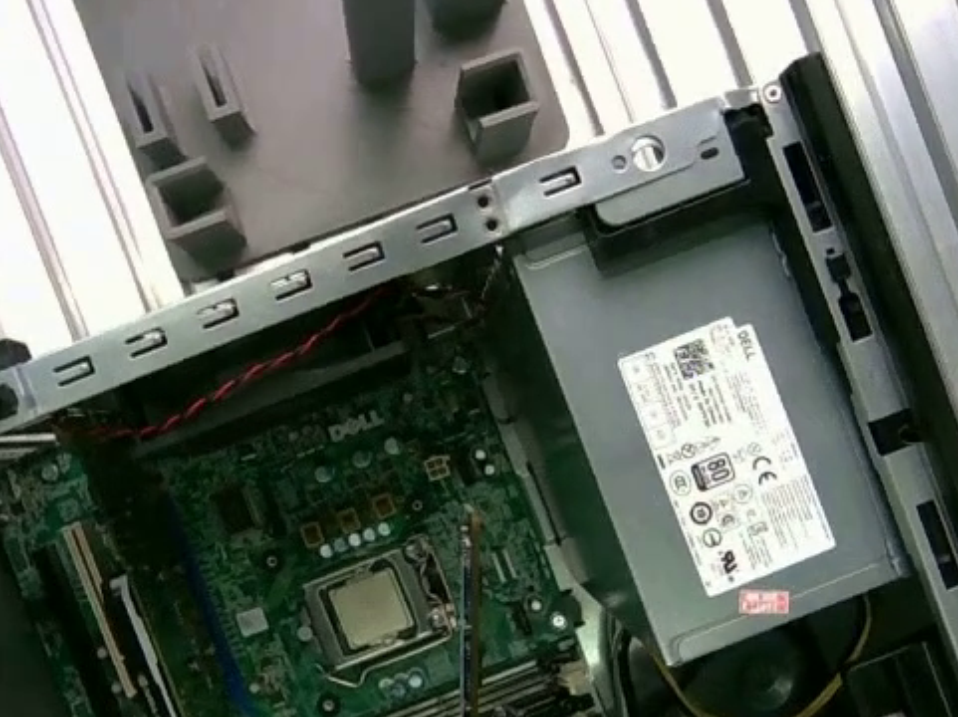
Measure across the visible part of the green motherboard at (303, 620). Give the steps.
True size ~ 24.1 cm
Edge pixels: (61, 689), (542, 553)
Apparent size = sqrt((542 - 61)**2 + (689 - 553)**2) = 500 px
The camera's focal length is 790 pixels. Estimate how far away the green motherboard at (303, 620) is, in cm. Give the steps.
Distance from the camera = focal length * true size / apparent size = 790 * 24.1 / 500 = 38.1 cm
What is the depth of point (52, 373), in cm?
22.2
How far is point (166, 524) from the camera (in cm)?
36.1
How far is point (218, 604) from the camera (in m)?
0.381
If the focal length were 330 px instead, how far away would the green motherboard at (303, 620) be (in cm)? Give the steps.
Distance from the camera = focal length * true size / apparent size = 330 * 24.1 / 500 = 15.9 cm
